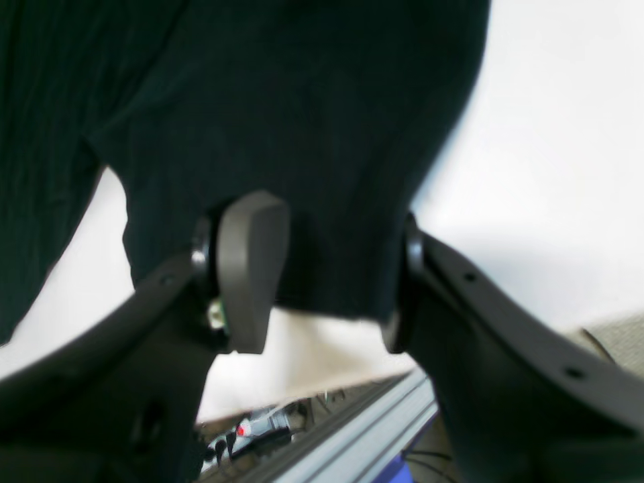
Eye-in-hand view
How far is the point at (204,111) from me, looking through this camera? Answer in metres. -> About 0.197 meters.
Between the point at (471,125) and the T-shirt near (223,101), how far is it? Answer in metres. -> About 0.125 meters.
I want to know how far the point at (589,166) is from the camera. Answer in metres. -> About 0.114 meters.
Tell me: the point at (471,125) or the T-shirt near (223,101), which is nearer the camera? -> The point at (471,125).
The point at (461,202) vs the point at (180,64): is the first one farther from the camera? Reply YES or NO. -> NO.
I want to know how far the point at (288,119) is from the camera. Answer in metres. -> About 0.172 meters.
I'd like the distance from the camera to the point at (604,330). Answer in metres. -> About 0.663 meters.
